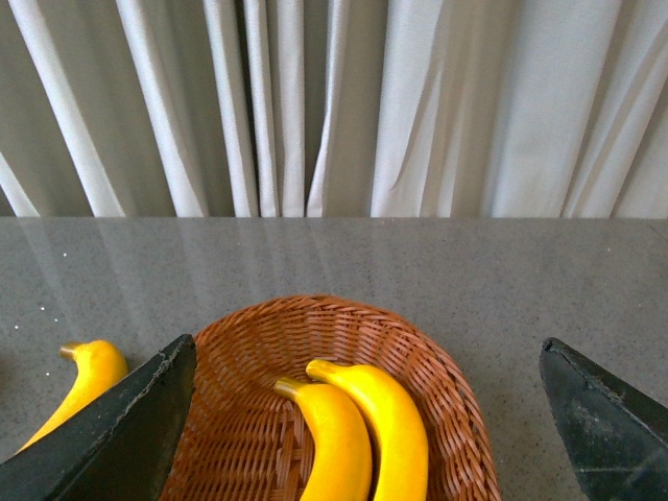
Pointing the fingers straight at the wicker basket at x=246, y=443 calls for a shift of eight centimetres to the left and twenty-two centimetres down.
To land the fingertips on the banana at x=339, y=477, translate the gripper zero centimetres to the left, seventeen centimetres down and eight centimetres forward.
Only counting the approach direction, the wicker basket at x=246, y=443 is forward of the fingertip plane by thirteen centimetres.
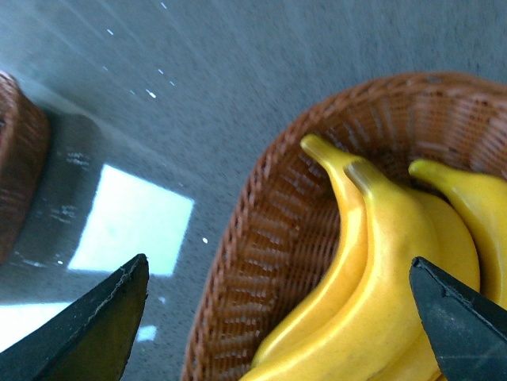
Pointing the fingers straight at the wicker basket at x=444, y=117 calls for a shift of thirteen centimetres to the right and one centimetre up.
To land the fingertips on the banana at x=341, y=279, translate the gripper five centimetres to the right, eight centimetres down and eight centimetres forward.
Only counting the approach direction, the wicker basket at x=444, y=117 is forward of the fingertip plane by fourteen centimetres.
